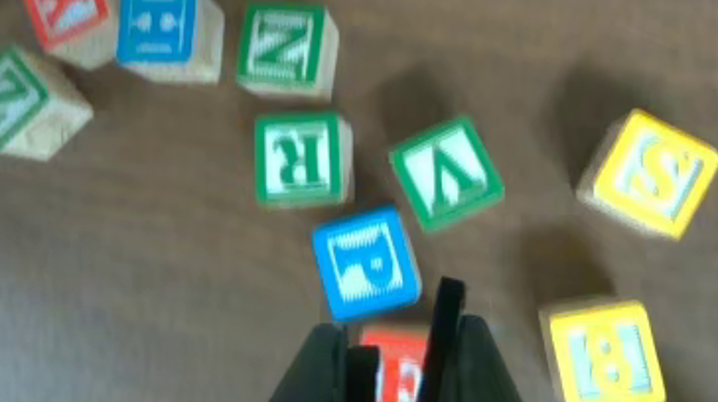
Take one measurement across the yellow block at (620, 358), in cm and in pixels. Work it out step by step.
True size ≈ 3.1 cm
Opposite edges: (557, 369), (656, 352)
Size in the image = √((656 − 557)² + (369 − 352)²) = 100 px
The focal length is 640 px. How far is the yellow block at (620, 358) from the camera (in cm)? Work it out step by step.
Distance from the camera = focal length × true size / size in the image = 640 × 3.1 / 100 = 19.8 cm
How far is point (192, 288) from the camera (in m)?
0.25
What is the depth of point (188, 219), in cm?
25.8
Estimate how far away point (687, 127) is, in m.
0.24
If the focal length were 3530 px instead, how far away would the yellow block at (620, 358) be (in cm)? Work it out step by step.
Distance from the camera = focal length × true size / size in the image = 3530 × 3.1 / 100 = 109.4 cm
